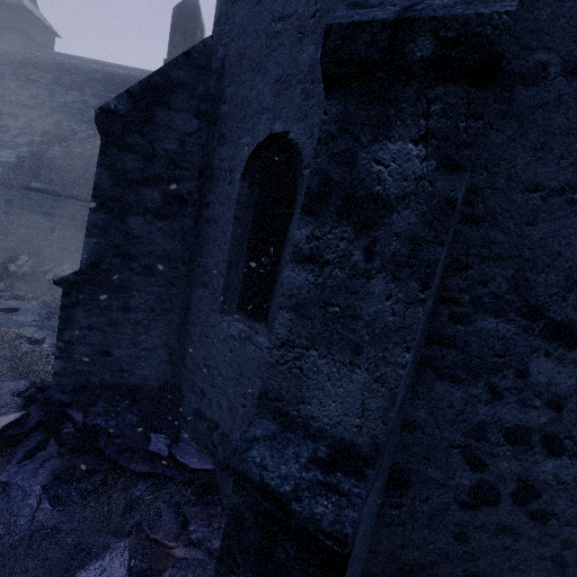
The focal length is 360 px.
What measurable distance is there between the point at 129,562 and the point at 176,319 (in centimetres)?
247

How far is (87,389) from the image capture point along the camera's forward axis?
4471 millimetres

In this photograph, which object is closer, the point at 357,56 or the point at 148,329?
the point at 357,56

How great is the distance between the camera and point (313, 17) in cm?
302

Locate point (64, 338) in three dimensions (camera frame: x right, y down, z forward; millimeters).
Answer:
(-2628, 591, 4274)

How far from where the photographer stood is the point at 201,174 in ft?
14.9

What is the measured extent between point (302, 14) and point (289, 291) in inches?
111

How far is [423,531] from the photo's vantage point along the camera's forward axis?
2.66 metres

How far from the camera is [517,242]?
229 cm

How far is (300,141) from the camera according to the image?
122 inches

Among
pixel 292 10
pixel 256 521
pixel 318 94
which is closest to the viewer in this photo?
pixel 256 521

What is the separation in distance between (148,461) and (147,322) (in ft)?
5.19

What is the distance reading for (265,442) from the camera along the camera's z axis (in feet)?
5.34

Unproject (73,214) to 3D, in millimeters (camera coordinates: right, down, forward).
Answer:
(-7713, -2653, 13098)

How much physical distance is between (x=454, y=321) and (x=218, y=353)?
8.44 ft

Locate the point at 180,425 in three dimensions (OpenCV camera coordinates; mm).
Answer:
(-1404, 1793, 4726)

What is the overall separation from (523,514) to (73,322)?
4727 millimetres

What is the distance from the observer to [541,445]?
2526 millimetres

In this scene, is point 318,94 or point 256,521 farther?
point 318,94

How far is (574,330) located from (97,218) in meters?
4.53

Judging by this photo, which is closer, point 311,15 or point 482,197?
point 482,197

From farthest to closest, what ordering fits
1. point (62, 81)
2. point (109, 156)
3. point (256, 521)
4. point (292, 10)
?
point (62, 81)
point (109, 156)
point (292, 10)
point (256, 521)

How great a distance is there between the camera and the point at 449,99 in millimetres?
1330
